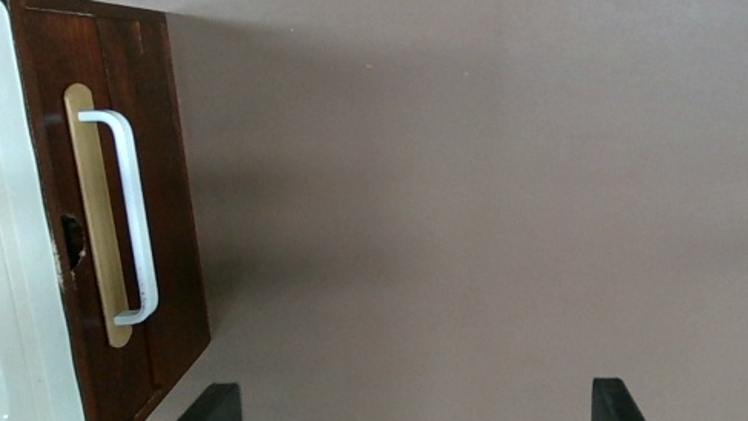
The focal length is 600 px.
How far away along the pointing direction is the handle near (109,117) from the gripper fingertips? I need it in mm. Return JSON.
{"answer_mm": 289}

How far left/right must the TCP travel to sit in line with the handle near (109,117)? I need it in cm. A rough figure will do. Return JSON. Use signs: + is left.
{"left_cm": 24}

